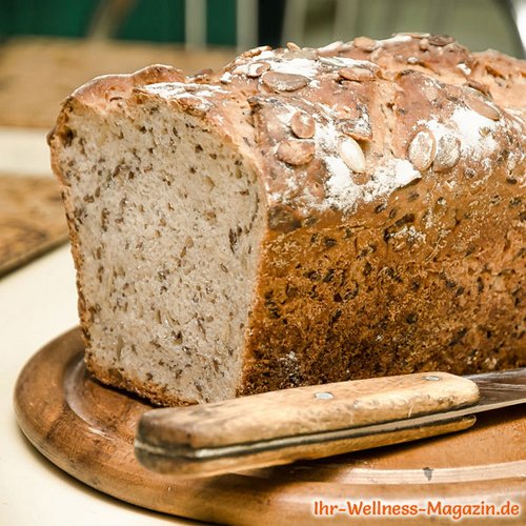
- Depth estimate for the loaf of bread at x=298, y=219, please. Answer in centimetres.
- The loaf of bread at x=298, y=219 sits about 50.2 centimetres away.
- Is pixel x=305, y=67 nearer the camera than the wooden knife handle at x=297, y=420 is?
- No.
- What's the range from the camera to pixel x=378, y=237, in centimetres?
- It's roughly 53.2 centimetres from the lens.
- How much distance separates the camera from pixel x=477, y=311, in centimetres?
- 57.8 centimetres from the camera.
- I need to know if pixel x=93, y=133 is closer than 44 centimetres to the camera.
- No.
